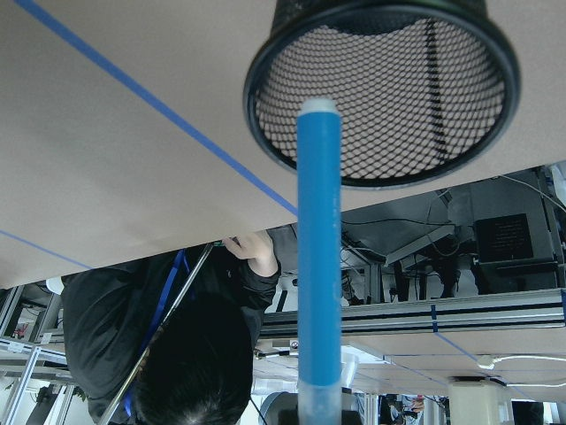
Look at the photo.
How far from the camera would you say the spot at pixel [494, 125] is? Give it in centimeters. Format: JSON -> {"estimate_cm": 14.1}
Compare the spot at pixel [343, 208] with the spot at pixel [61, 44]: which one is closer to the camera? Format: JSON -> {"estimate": "spot at pixel [61, 44]"}
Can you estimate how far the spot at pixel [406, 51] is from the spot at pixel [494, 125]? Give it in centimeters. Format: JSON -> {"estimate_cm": 7.7}
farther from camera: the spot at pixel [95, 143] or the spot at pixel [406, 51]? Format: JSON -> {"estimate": "spot at pixel [95, 143]"}
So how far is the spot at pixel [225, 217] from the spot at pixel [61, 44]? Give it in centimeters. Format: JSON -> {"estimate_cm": 23.1}
